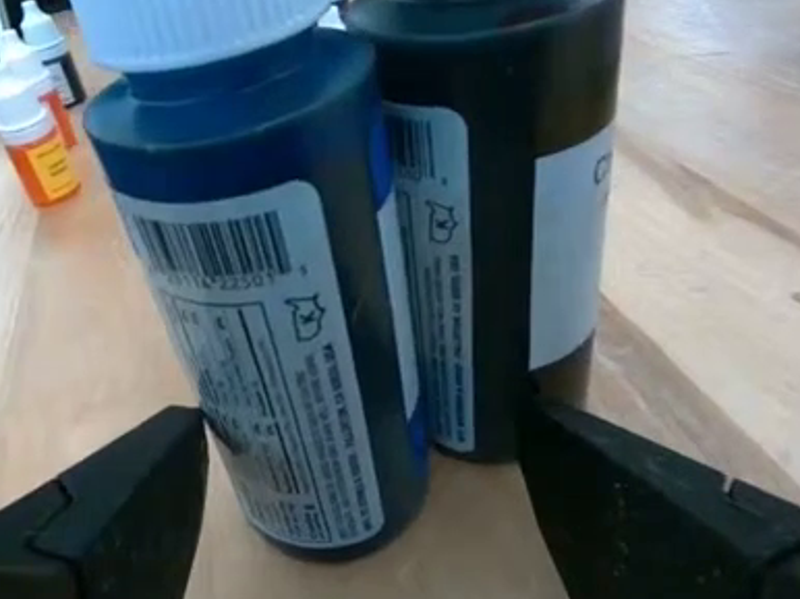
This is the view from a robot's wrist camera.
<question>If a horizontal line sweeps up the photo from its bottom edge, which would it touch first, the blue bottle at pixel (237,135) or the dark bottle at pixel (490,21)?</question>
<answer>the blue bottle</answer>
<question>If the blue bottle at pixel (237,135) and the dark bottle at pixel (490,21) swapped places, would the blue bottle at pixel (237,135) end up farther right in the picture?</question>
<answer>yes</answer>
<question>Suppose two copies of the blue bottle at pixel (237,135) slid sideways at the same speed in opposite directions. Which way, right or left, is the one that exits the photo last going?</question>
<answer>right</answer>
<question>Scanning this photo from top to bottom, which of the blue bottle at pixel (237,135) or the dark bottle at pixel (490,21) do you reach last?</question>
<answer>the blue bottle</answer>
